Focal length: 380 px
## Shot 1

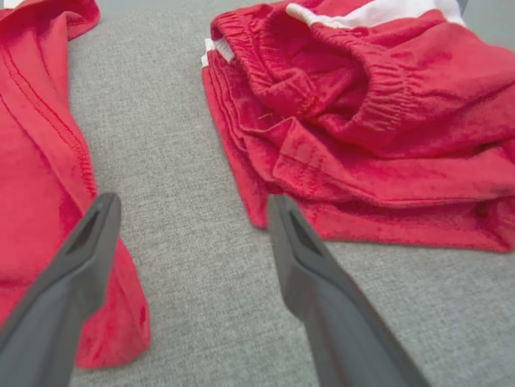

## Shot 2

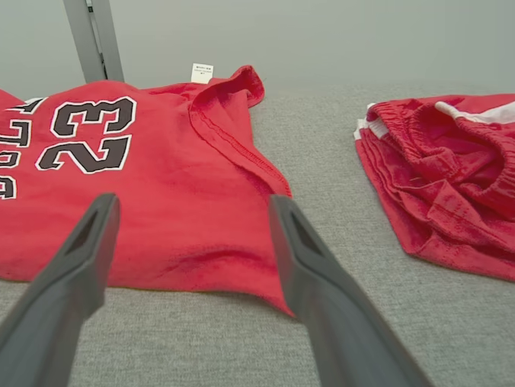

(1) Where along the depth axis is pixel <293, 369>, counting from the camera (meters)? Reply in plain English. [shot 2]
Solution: About 0.183 m from the camera.
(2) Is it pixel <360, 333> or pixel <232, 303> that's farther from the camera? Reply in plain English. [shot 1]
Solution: Pixel <232, 303> sits farther back.
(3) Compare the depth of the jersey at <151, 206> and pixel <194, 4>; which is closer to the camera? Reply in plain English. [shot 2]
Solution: The jersey at <151, 206>, by the look of it.
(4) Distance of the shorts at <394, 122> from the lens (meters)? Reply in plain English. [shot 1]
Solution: Depth: 0.162 m.
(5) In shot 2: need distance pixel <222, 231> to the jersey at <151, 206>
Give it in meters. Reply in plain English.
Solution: 0.057 m
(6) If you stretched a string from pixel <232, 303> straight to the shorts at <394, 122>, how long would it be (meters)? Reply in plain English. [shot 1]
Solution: They're about 0.095 m apart.
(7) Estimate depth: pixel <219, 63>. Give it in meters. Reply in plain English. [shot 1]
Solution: The camera is 0.227 m from pixel <219, 63>.
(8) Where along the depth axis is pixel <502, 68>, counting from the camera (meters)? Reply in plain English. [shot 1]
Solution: The depth is 0.178 m.
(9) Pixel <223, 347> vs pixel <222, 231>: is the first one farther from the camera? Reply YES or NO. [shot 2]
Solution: NO.
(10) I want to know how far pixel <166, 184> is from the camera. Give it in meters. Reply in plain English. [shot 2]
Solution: Around 0.260 m.
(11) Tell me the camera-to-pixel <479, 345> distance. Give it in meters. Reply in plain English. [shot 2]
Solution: Around 0.200 m.
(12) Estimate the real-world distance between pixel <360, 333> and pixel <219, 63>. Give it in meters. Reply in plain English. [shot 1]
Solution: Roughly 0.190 m.
